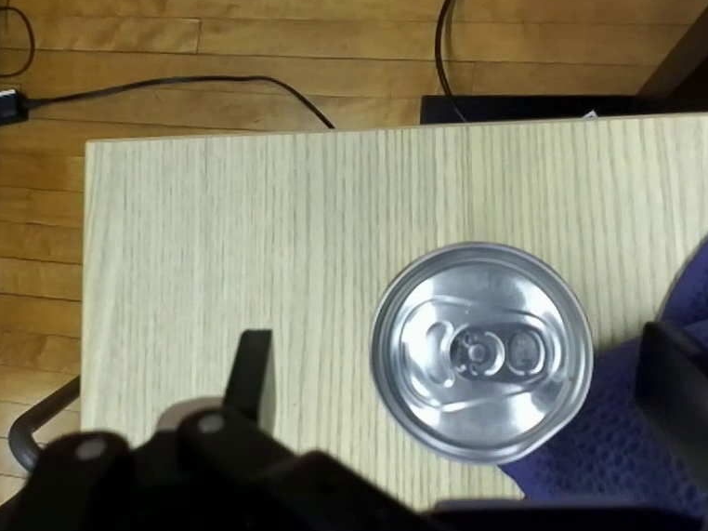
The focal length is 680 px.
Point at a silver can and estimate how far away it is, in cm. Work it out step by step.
Position in the image: (482, 334)
Opposite edges: (402, 272), (559, 430)
Span in pixels = sqrt((559 - 402)**2 + (430 - 272)**2) = 223 px
Physical span ~ 5.8 cm
Depth = focal length * physical span / span in pixels = 680 * 5.8 / 223 = 17.7 cm
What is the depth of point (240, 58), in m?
1.016
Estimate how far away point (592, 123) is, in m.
0.272
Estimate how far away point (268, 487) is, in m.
0.093
